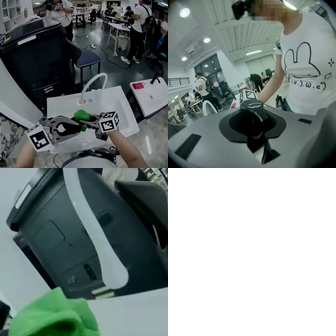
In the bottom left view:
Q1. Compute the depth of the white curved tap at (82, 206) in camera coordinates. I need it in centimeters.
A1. 13.2 cm

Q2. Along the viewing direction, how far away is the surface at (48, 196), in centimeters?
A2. 52.5 cm

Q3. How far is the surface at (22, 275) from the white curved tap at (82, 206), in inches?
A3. 21.7 in

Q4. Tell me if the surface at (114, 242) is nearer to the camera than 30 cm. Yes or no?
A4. no

